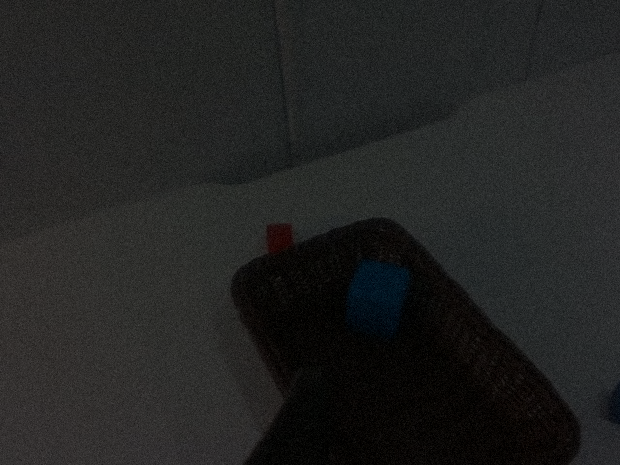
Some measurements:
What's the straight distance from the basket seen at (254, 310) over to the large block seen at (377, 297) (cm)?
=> About 11.3 cm
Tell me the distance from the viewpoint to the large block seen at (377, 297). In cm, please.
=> About 54.6 cm
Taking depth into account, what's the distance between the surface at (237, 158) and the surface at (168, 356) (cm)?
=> About 31.0 cm
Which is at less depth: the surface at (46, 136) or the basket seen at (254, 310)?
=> The basket seen at (254, 310)
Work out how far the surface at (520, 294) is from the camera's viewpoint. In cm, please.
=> About 62.7 cm
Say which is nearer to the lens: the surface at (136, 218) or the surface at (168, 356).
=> The surface at (168, 356)
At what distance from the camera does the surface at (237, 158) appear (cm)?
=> About 79.5 cm
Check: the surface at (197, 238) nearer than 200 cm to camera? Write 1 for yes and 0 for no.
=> 1
